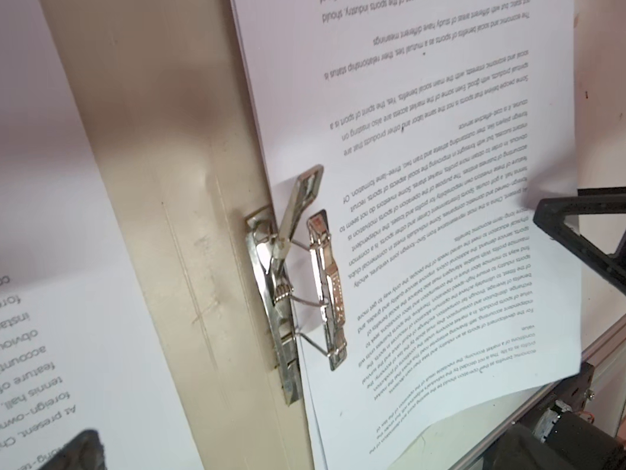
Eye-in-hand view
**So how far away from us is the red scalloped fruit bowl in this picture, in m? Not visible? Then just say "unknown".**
unknown

**As seen in the photo, which lies farther from the camera: the spot at pixel (96, 421) or the spot at pixel (112, 143)?**
the spot at pixel (96, 421)

**How far is the clip from me, looking through this camera, in m? Not visible? Then just say "unknown".**
0.186m

